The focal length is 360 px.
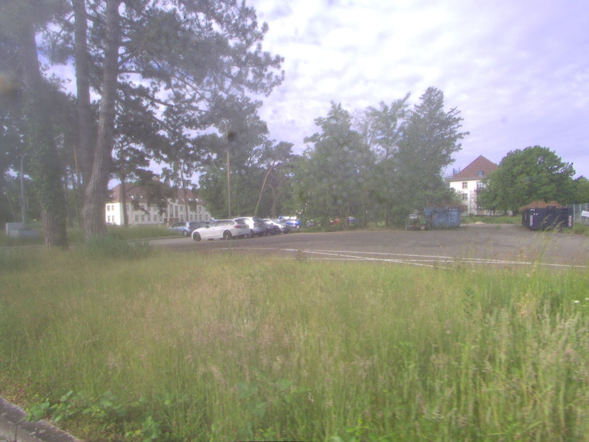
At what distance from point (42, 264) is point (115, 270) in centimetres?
265

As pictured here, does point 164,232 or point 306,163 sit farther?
point 164,232

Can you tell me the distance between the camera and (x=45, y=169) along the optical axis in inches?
475

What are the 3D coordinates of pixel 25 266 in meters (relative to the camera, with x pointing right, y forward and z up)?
(-7.34, 9.42, -1.19)

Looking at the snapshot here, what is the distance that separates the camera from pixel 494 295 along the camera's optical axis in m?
4.26

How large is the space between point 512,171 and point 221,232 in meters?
62.8

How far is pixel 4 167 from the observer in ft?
119

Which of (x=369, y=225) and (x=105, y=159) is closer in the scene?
(x=105, y=159)

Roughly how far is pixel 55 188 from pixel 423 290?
12626 mm

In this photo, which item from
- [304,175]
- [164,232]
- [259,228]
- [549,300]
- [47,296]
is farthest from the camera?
[164,232]

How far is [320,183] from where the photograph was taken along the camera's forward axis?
1235 inches

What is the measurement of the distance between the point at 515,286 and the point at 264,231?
23.4 metres

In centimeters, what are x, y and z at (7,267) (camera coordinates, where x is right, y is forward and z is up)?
(-710, 854, -112)

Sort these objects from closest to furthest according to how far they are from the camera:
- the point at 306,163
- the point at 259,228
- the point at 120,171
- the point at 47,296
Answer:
the point at 47,296, the point at 259,228, the point at 306,163, the point at 120,171

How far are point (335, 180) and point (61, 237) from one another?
68.3 ft

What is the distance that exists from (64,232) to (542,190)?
74.8 m

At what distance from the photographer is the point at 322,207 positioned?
3156 centimetres

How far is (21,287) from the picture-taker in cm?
616

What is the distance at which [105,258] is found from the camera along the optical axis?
9.48 metres

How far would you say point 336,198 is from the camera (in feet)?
103

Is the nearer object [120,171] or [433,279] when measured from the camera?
[433,279]

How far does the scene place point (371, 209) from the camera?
30924 mm

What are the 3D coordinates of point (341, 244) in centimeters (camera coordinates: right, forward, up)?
(201, 1562, -96)
